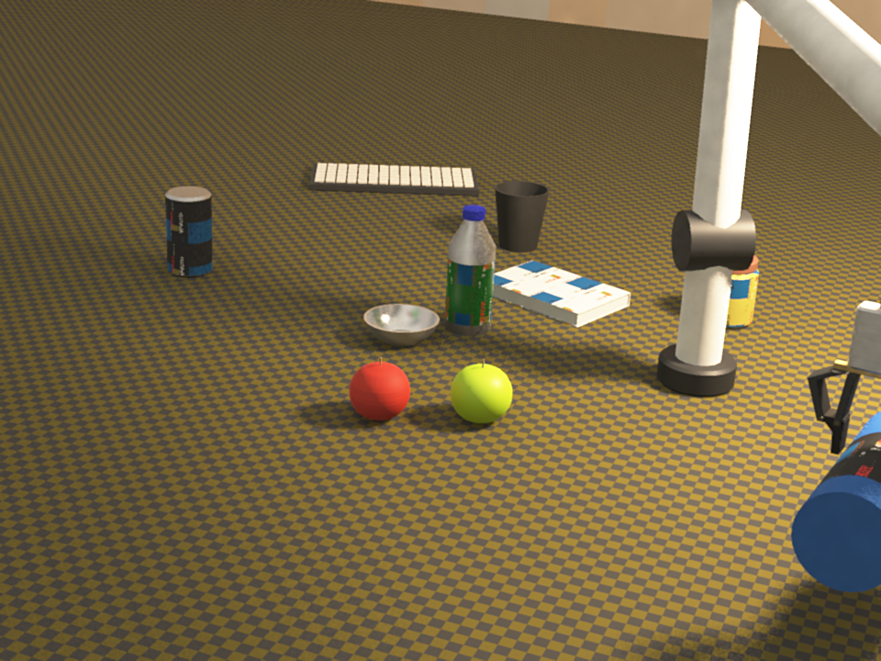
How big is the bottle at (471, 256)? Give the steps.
Physical size ≈ 17.8 cm
Opposite edges: (467, 335), (474, 204)
Size in the image = sqrt((474 - 467)^2 + (335 - 204)^2) = 131 px
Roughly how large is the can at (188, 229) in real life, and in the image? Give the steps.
Physical size ≈ 13.2 cm
Opposite edges: (188, 186), (189, 277)
Size in the image = sqrt((189 - 188)^2 + (277 - 186)^2) = 91 px
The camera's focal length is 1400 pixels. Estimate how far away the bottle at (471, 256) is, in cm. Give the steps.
Depth = focal length * physical size / size in the image = 1400 * 17.8 / 131 = 190.2 cm
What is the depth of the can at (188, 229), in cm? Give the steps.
Depth = focal length * physical size / size in the image = 1400 * 13.2 / 91 = 203.1 cm
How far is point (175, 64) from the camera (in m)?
3.38
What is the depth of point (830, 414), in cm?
128.2
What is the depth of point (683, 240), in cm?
169.5
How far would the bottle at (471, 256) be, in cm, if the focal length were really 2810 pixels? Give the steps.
Depth = focal length * physical size / size in the image = 2810 * 17.8 / 131 = 381.8 cm
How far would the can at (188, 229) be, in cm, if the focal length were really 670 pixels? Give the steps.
Depth = focal length * physical size / size in the image = 670 * 13.2 / 91 = 97.2 cm
